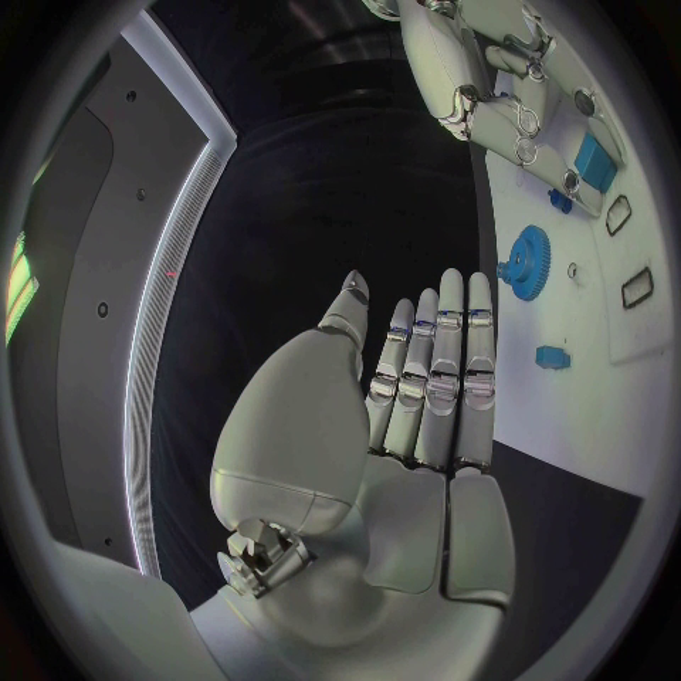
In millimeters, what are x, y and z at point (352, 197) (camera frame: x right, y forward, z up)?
(30, 674, 448)

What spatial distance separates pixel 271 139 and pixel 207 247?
66.6cm

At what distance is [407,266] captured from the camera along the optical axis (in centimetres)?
58.9

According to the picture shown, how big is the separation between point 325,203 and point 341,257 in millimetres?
224

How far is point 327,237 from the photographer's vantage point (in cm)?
68.7

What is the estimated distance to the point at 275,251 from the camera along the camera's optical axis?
29.46 inches

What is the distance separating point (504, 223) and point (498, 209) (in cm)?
3.4

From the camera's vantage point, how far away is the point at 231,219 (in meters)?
0.883

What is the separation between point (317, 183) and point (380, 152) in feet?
0.972

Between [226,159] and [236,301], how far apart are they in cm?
104.7

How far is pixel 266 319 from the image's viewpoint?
0.720 meters

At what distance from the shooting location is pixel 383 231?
0.626 metres

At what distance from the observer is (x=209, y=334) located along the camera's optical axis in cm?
80.8

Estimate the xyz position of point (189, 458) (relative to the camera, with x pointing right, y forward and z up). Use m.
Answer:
(-0.829, 0.754, -0.502)

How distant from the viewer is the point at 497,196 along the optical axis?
0.218m

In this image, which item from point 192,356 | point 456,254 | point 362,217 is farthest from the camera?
point 192,356

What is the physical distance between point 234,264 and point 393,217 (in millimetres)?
733

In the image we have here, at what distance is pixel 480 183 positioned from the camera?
10.86 inches

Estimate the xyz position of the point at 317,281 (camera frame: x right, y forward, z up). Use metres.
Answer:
(-0.100, 0.676, 0.172)

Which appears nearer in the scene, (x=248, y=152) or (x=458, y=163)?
(x=458, y=163)

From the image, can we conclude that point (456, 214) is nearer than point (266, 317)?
Yes

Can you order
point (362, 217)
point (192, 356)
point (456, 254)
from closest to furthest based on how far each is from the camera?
point (456, 254)
point (362, 217)
point (192, 356)

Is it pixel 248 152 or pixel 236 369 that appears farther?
pixel 248 152
